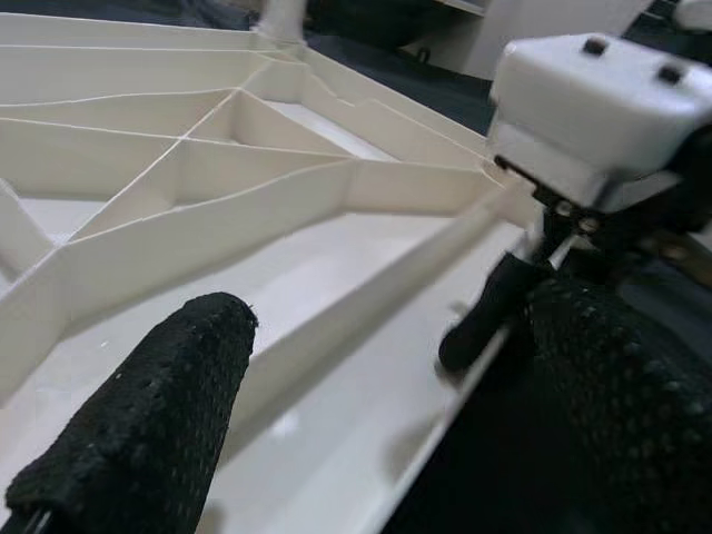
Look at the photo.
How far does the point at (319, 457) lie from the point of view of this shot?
approximately 6.1 in
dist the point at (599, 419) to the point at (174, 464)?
approximately 2.5 in
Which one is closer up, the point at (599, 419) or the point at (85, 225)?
the point at (599, 419)
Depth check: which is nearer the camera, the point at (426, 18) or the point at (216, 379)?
the point at (216, 379)
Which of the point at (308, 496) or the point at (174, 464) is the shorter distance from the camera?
the point at (174, 464)
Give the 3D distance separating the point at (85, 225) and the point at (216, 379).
approximately 4.9 in
